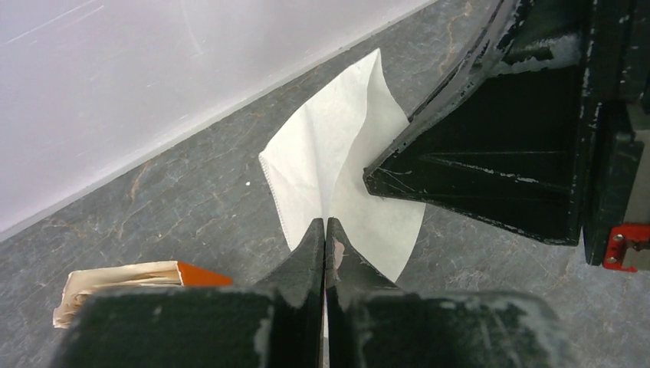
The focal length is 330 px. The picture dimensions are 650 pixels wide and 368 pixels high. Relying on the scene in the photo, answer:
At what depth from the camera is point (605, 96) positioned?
7.4 cm

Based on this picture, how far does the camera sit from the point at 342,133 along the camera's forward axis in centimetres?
14.2

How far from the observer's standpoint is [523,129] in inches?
3.78

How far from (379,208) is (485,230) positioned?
0.332 m

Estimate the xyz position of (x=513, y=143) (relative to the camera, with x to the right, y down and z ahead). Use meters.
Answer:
(0.056, -0.013, 0.102)

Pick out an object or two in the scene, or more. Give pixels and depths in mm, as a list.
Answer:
- coffee filter [337,176]: 142 mm

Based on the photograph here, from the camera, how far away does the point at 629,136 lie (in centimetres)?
7.3

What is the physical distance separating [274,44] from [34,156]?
41.9 centimetres

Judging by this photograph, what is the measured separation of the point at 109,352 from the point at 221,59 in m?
0.577

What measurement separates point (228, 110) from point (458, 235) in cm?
43.7

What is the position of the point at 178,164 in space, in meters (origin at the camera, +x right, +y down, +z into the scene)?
(-0.259, -0.035, 0.567)

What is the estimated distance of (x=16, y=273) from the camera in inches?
20.96

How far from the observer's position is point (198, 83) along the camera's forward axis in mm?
552

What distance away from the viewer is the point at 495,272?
407 millimetres

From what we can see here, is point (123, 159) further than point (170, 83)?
Yes

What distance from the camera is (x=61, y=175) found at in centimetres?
56.1

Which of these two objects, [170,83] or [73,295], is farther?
[170,83]

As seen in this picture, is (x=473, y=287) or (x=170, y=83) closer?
(x=473, y=287)
